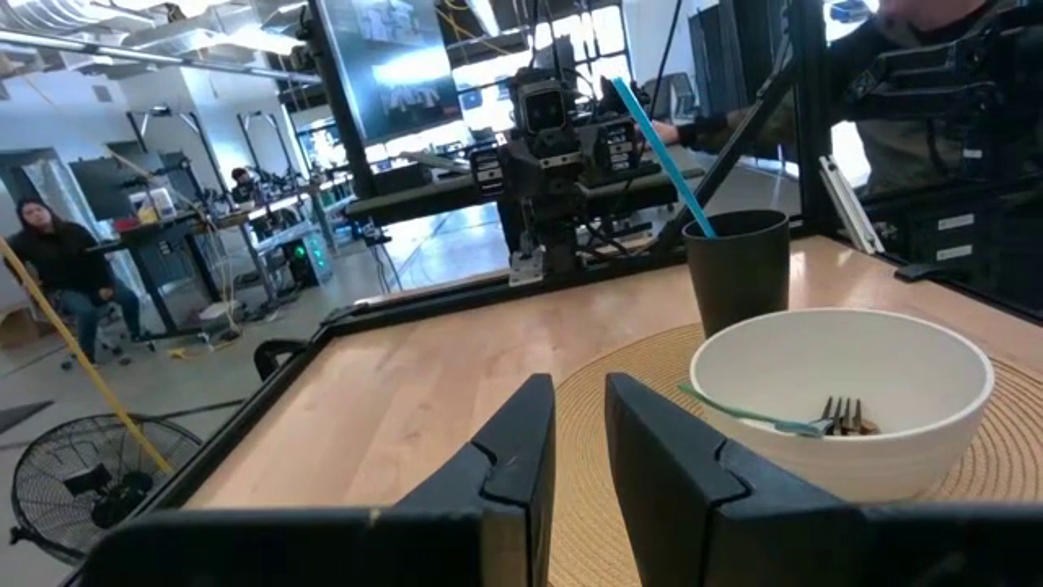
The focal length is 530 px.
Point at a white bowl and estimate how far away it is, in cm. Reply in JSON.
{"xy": [794, 357], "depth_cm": 37.0}
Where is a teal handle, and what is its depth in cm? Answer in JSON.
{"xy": [787, 426], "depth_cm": 26.7}
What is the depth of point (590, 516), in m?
0.336
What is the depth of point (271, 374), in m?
0.726
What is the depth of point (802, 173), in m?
0.710
